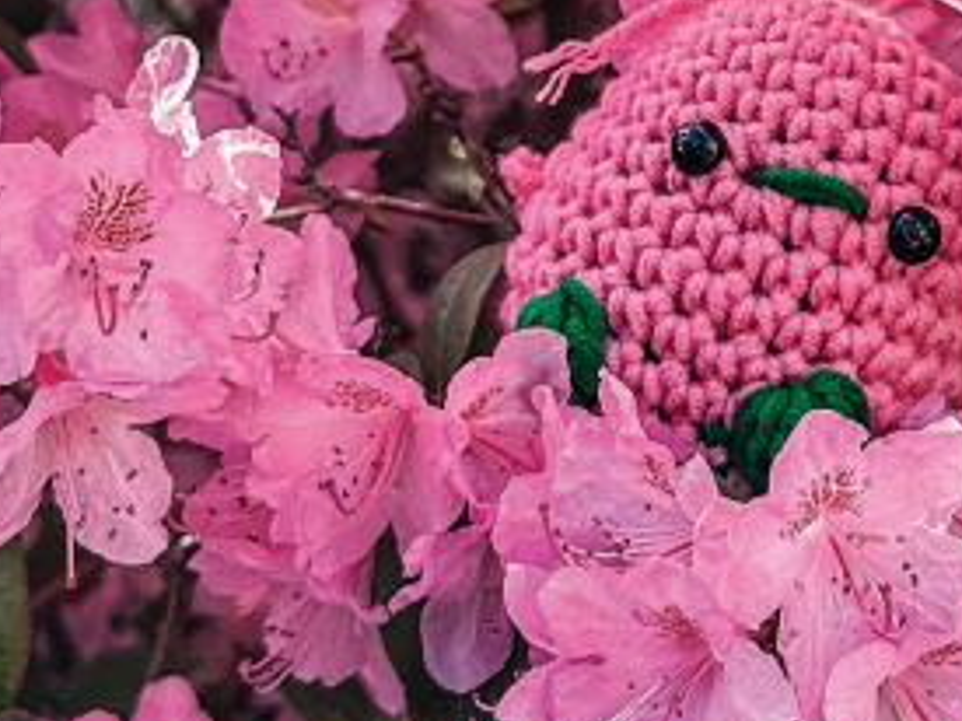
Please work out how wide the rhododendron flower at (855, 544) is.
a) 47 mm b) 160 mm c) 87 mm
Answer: a
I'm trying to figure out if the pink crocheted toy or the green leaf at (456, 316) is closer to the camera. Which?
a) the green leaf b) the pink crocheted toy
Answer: b
